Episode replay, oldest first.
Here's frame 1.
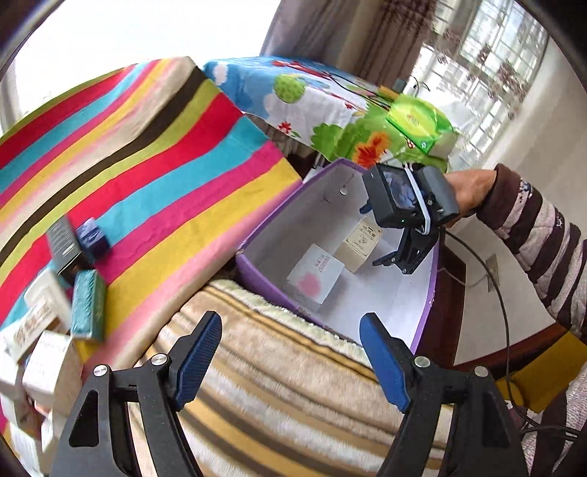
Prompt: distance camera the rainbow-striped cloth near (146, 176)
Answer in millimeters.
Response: 287 mm

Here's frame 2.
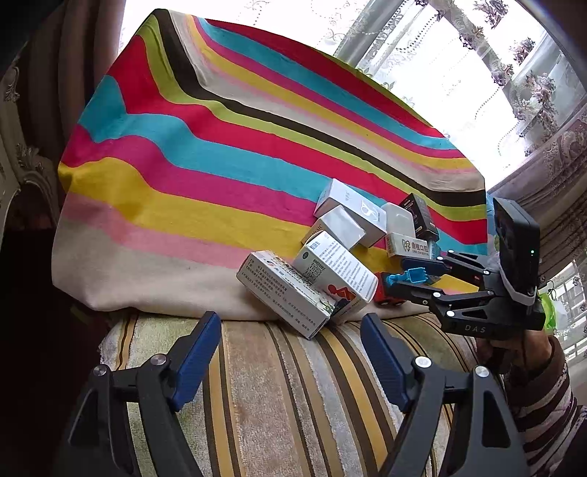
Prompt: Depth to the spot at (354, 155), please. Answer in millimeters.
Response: 394 mm

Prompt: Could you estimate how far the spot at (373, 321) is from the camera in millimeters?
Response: 98 mm

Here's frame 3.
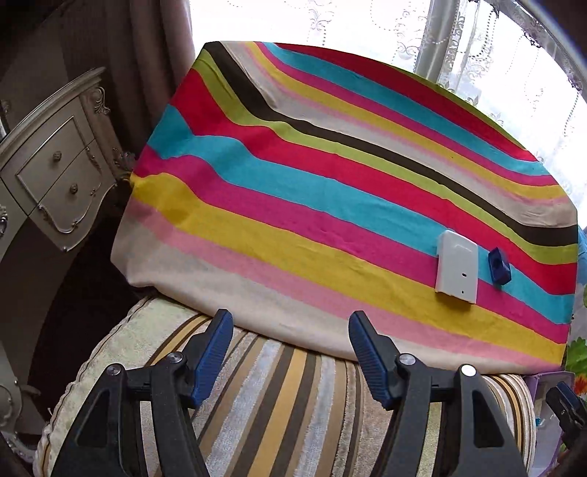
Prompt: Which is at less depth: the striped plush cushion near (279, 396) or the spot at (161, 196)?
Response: The striped plush cushion near (279, 396)

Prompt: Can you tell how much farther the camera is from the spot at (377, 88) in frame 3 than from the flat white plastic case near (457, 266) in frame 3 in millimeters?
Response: 201 mm

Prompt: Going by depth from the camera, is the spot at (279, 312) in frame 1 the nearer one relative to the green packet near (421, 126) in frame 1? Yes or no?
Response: Yes

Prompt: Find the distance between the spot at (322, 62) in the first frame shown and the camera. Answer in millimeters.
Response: 803 mm

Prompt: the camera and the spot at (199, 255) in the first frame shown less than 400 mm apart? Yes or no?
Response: Yes

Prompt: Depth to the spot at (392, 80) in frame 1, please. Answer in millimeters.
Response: 877 mm

